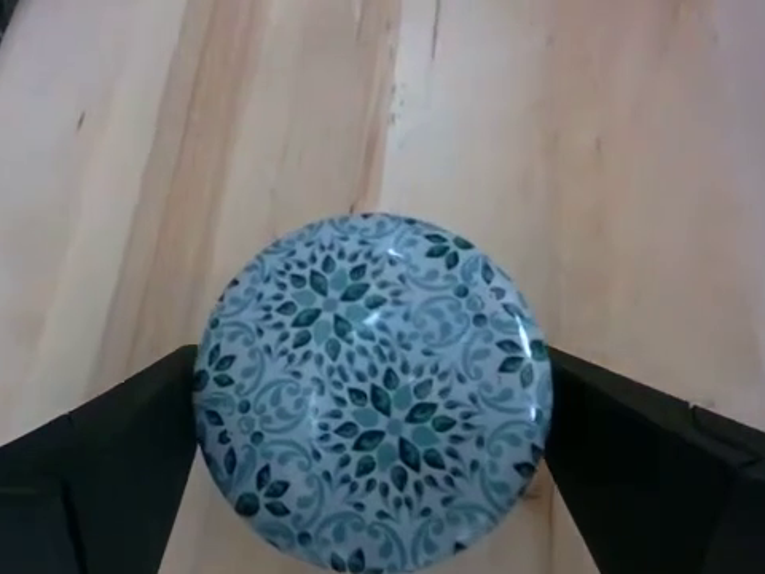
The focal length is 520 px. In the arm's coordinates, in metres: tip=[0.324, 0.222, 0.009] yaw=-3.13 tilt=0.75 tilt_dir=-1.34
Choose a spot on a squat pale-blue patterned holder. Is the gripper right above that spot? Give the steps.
Squat pale-blue patterned holder: pixel (372, 383)
Going straight down, the gripper lands at: (376, 374)
Gap right in the picture ≈ 0.001 m
Gap up in the picture ≈ -0.005 m
Picture right, in the arm's axes = (cos(yaw), sin(yaw)) = (cos(-3.13), sin(-3.13)) = (-1.000, -0.012)
Picture up, in the arm's axes = (-sin(yaw), cos(yaw)) = (0.012, -1.000)
Move = gap right × picture right + gap up × picture up = 0.001 × (-1.000, -0.012) + (-0.005) × (0.012, -1.000) = (-0.001, 0.005) m
New position = tip + move = (0.324, 0.222) + (-0.001, 0.005) = (0.323, 0.227) m
Distance to move = √((-0.001)² + 0.005²) = 0.005 m
Lined up (within 0.02 m)? 0.005 < 0.02, so yes
